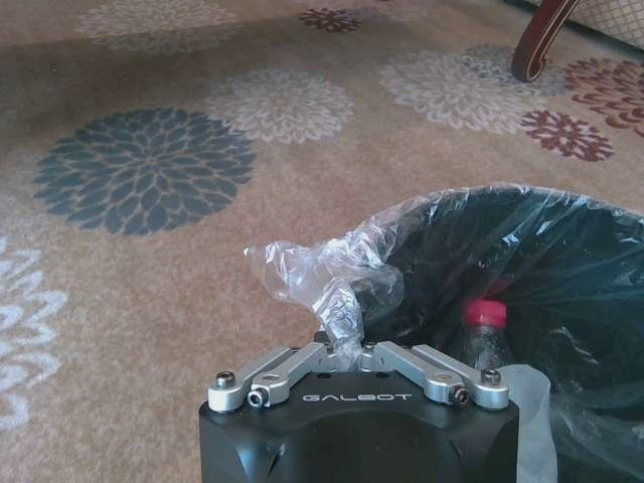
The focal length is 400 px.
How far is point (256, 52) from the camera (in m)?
1.076
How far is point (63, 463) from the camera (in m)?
0.401
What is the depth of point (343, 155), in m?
0.800
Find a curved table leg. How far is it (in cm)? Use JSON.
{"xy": [528, 62], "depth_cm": 107.2}
